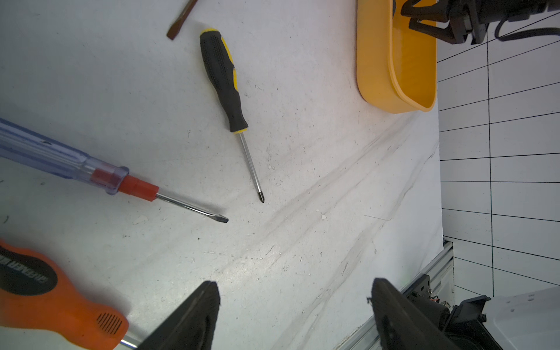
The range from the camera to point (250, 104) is 21 centimetres.
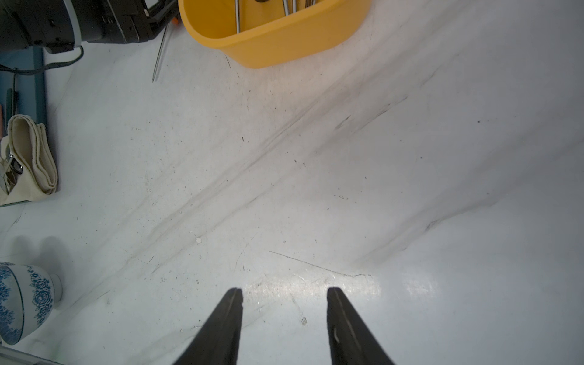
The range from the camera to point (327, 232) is 19 centimetres.
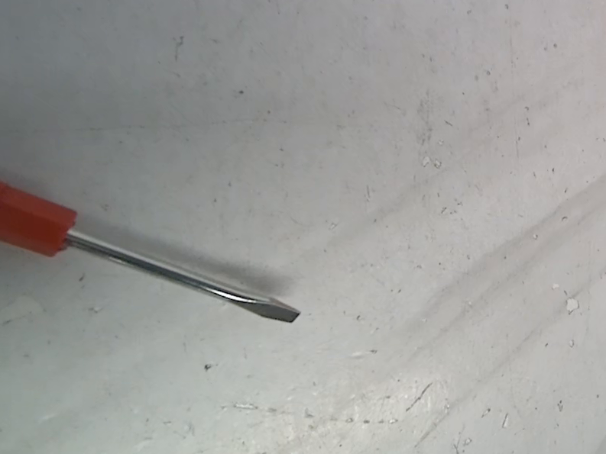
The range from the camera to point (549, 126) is 22 centimetres.
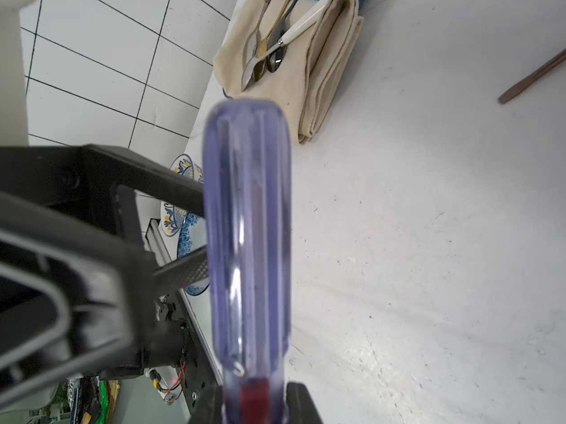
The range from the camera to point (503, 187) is 21 centimetres.
